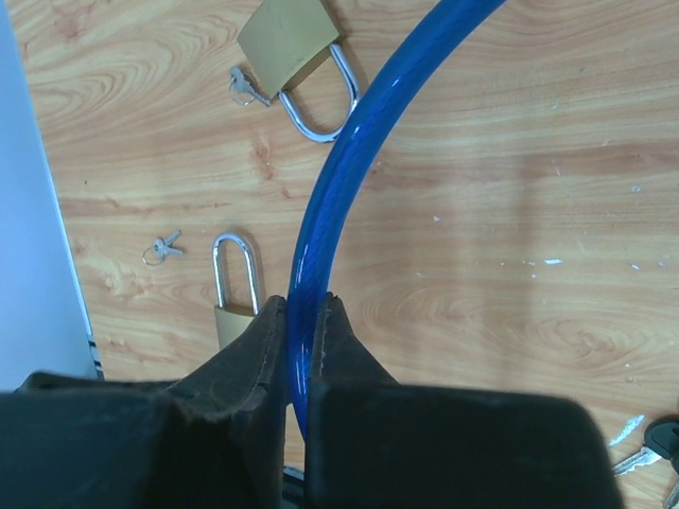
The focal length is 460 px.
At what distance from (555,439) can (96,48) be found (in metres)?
0.490

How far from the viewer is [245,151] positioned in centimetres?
35.0

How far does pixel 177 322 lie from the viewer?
45.7cm

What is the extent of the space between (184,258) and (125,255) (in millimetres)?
94

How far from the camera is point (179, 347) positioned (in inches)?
18.39

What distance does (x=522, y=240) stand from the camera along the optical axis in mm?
265

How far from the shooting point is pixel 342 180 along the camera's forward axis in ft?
0.406

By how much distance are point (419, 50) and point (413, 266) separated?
20.1cm

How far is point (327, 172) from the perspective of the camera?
0.125 metres

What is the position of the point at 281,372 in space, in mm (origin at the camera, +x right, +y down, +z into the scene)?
(-12, 25, 95)

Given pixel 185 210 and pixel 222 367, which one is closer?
pixel 222 367

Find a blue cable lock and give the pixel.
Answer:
(337, 180)

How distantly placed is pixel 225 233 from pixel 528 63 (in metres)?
0.252

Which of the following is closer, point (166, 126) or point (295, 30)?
point (295, 30)

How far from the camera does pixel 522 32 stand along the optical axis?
0.236m

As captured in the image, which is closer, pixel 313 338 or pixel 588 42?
pixel 313 338

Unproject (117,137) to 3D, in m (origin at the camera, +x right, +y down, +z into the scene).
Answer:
(-0.215, -0.113, 0.426)

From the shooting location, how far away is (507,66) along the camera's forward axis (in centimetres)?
24.4
